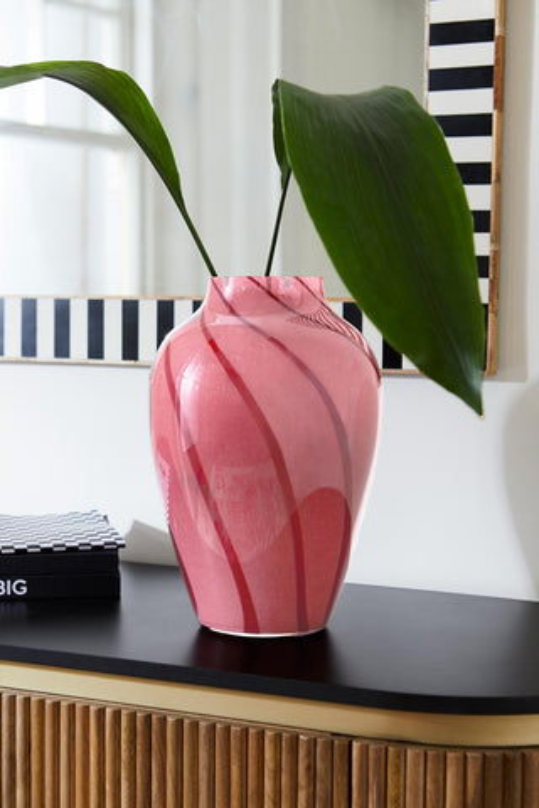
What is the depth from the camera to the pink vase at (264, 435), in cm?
143.0
